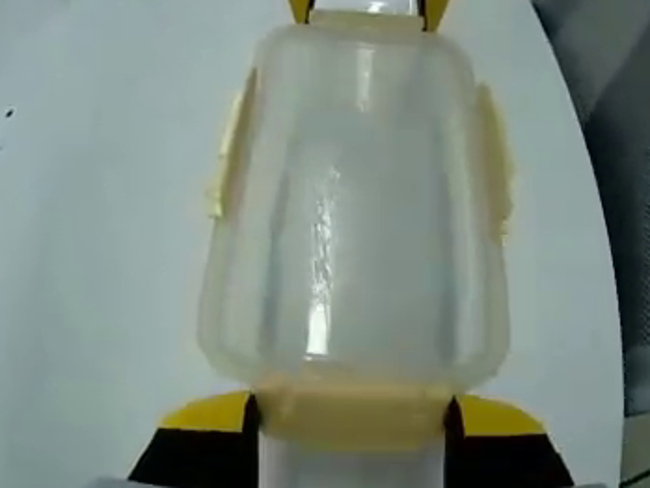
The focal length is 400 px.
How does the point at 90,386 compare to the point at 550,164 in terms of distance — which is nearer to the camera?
the point at 90,386

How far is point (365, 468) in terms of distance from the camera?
19.2cm

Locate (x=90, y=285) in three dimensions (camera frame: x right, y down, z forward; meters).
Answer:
(-0.167, 0.032, 0.244)

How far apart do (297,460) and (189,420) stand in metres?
0.13

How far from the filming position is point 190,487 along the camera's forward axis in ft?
0.22

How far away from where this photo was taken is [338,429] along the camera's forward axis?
11.6cm

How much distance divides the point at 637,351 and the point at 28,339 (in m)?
0.44

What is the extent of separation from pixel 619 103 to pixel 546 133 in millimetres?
95

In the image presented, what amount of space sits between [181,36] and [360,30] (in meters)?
0.25

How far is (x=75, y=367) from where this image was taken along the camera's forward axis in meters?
0.22

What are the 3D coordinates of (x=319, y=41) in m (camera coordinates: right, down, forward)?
(-0.004, -0.107, 0.191)

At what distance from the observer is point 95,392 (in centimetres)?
21.5

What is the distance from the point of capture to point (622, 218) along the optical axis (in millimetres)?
251

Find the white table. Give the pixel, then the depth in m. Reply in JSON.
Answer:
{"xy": [47, 164], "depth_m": 0.292}

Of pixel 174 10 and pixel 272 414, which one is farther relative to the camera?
pixel 174 10

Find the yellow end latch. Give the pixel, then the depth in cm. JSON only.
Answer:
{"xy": [352, 429], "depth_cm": 11.6}

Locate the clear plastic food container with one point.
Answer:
(352, 202)

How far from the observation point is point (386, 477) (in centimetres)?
18.9

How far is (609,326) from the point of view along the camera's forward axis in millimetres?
209

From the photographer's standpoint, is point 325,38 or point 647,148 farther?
point 647,148
